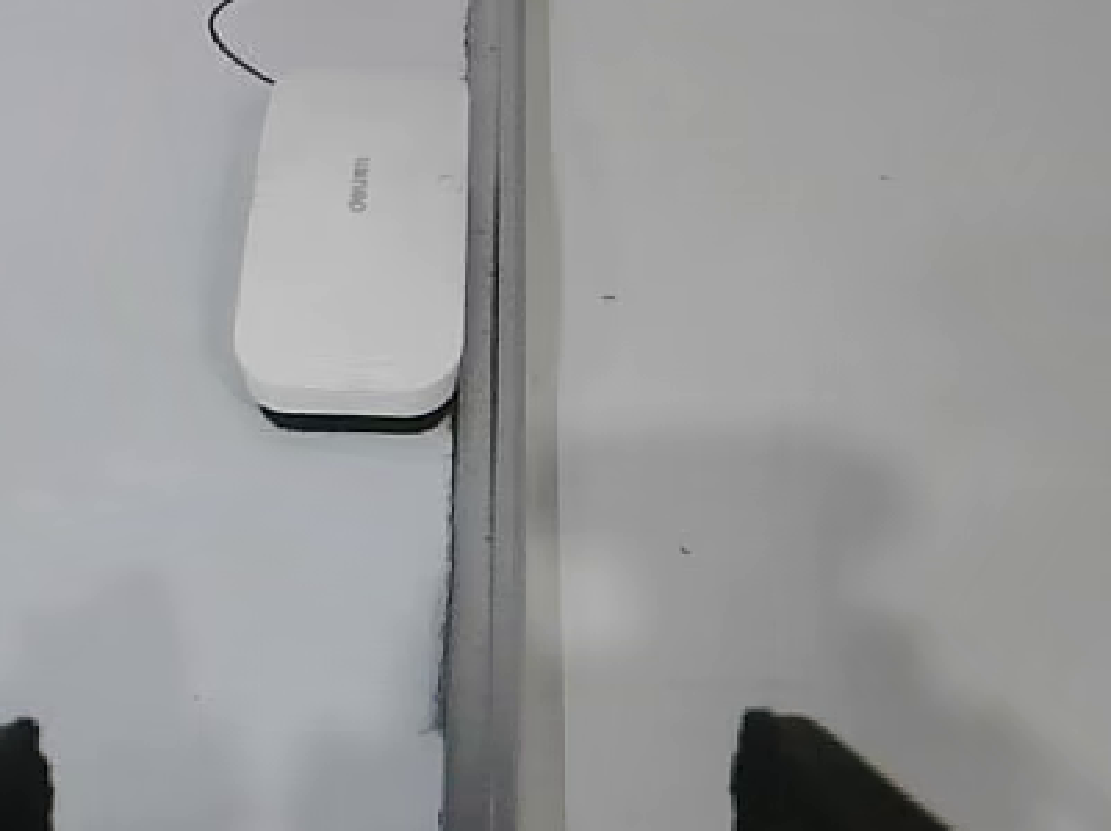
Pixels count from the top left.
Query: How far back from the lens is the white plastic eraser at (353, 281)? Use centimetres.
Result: It's roughly 37.5 centimetres from the lens.
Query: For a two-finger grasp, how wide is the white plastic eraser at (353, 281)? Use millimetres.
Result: 61 millimetres or so.
